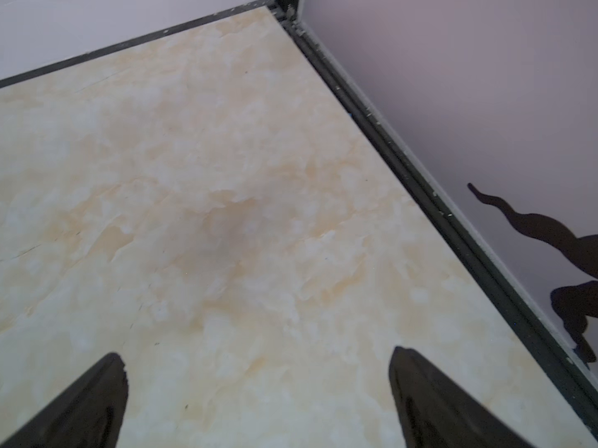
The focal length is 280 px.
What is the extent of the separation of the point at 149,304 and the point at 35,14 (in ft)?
1.16

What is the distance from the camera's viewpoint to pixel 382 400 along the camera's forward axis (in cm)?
24.1

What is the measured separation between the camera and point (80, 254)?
235 millimetres

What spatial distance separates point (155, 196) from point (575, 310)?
0.42 m

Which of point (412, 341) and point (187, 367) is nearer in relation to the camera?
point (187, 367)

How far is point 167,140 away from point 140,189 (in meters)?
0.06

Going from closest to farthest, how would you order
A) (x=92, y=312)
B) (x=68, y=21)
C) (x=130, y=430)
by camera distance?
1. (x=130, y=430)
2. (x=92, y=312)
3. (x=68, y=21)

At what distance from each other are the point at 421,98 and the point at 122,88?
36.5 centimetres

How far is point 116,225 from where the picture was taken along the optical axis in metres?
0.25

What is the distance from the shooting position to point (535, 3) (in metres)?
0.24

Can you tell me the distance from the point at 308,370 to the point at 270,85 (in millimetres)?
302

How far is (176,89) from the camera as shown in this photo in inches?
12.81

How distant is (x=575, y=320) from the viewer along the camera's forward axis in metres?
0.31

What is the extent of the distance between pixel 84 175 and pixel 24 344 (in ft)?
0.51

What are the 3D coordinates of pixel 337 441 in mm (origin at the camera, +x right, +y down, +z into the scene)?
(27, 153, 224)

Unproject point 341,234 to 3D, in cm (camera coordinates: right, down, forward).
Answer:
(3.9, 0.9, 28.7)

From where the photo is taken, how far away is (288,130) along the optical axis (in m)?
0.33

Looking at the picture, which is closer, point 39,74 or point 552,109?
point 552,109

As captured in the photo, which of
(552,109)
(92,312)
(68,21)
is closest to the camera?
(92,312)

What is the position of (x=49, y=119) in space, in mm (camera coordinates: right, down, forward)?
(-292, -114, 283)

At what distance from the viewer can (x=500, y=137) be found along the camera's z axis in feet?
0.98

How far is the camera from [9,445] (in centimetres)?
5.4

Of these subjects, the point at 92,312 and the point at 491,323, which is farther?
the point at 491,323
